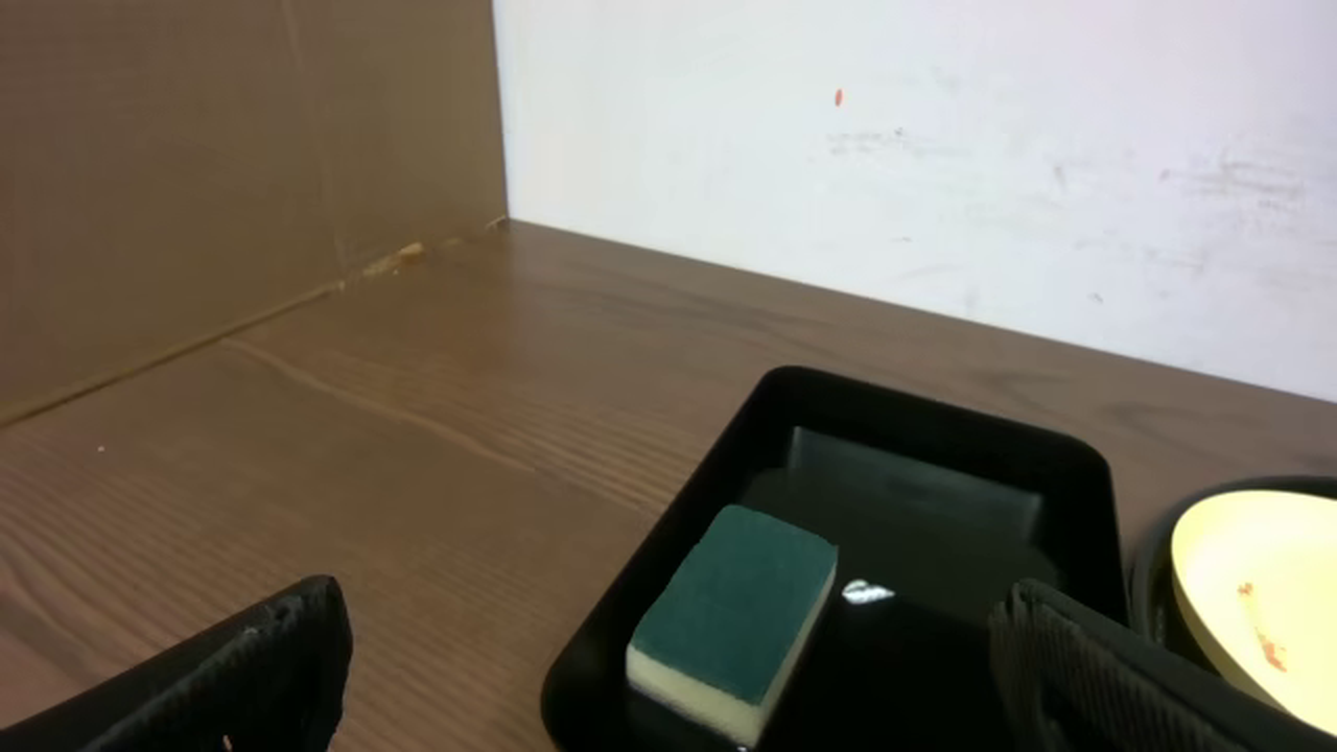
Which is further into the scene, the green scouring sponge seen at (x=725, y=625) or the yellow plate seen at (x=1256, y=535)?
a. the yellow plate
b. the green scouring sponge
a.

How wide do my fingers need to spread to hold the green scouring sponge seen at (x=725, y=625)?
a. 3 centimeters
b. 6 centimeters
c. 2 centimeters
b.

